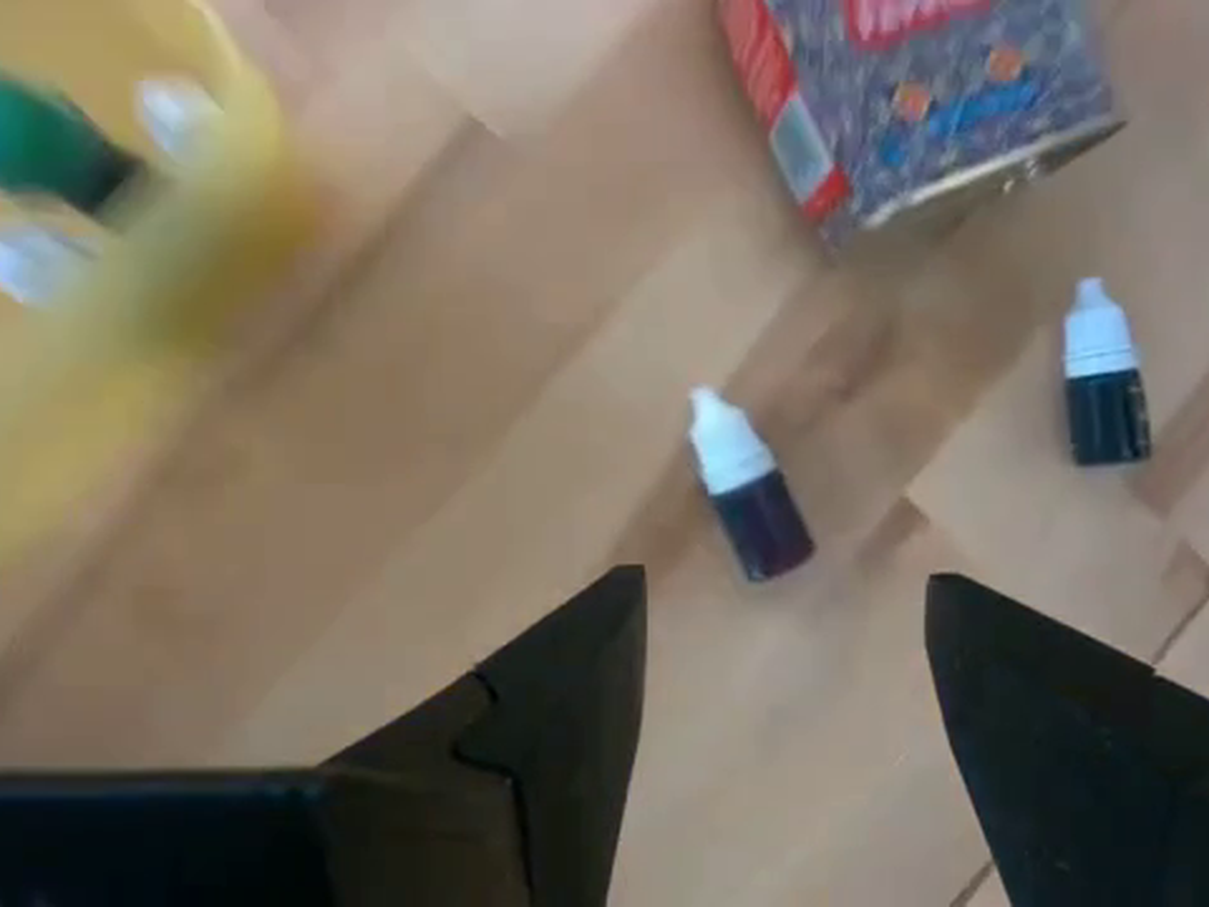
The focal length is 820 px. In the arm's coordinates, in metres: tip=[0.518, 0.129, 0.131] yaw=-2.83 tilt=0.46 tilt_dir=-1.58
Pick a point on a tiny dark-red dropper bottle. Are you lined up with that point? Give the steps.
Tiny dark-red dropper bottle: at (739, 469)
Going straight down, the gripper lands at: (695, 570)
Error right in the image ≈ 0.008 m
Error up in the image ≈ 0.025 m
Image right, in the arm's axes = (cos(yaw), sin(yaw)) = (cos(-2.83), sin(-2.83)) = (-0.952, -0.307)
Image up, in the arm's axes = (-sin(yaw), cos(yaw)) = (0.307, -0.952)
Move = error right × image right + error up × image up = 0.008 × (-0.952, -0.307) + 0.025 × (0.307, -0.952) = (0.000, -0.026) m
Goal = tip + move = (0.518, 0.129) + (0.000, -0.026) = (0.518, 0.103) m
Length of the move = √(0.000² + (-0.026)²) = 0.026 m
Lined up (within 0.02 m)? 0.026 ≥ 0.02, so no
